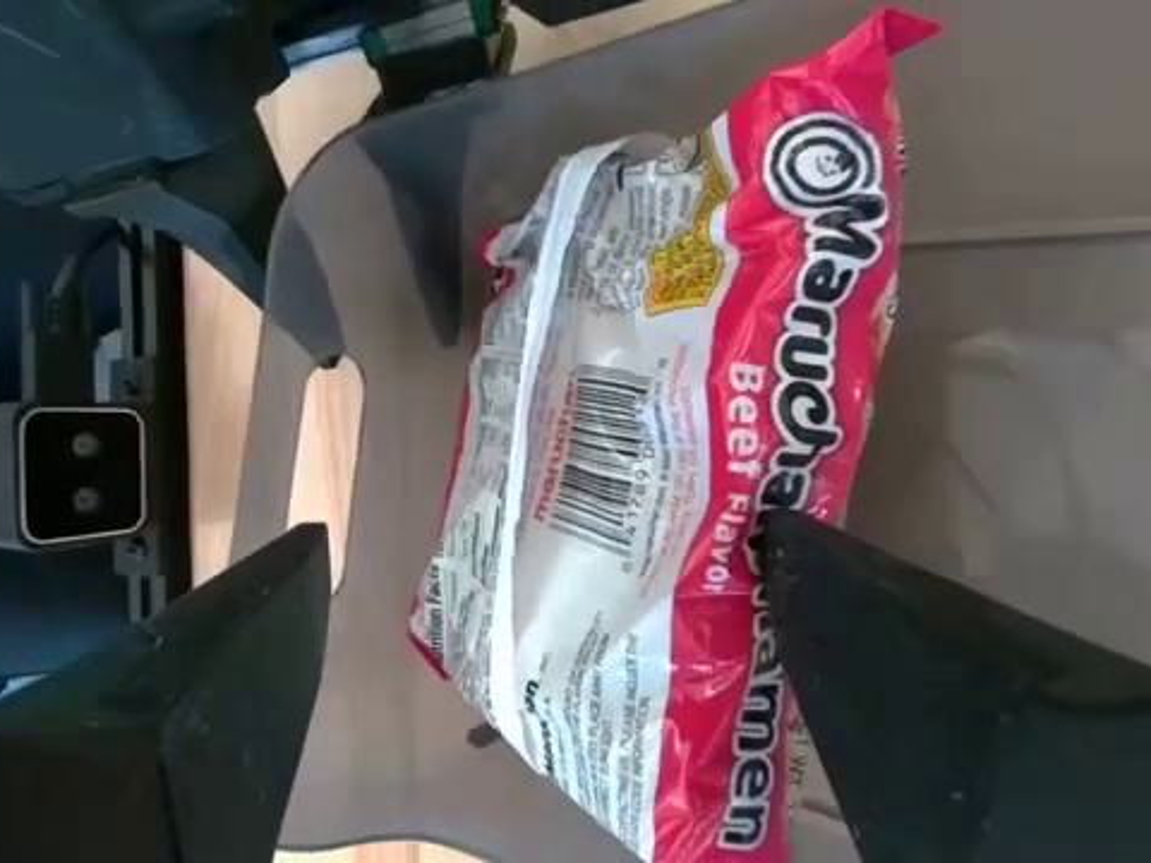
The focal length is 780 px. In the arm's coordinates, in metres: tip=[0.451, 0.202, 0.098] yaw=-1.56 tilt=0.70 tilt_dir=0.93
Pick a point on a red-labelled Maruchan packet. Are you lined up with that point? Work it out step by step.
Red-labelled Maruchan packet: at (684, 334)
Going straight down, the gripper lands at: (578, 557)
Gap right in the image ≈ 0.016 m
Gap up in the image ≈ 0.033 m
Image right, in the arm's axes = (cos(yaw), sin(yaw)) = (cos(-1.56), sin(-1.56)) = (0.011, -1.000)
Image up, in the arm's axes = (-sin(yaw), cos(yaw)) = (1.000, 0.011)
Move = gap right × image right + gap up × image up = 0.016 × (0.011, -1.000) + 0.033 × (1.000, 0.011) = (0.033, -0.016) m
Goal = tip + move = (0.451, 0.202) + (0.033, -0.016) = (0.484, 0.186) m
Length of the move = √(0.033² + (-0.016)²) = 0.037 m
Lined up (within 0.02 m)? 0.037 ≥ 0.02, so no
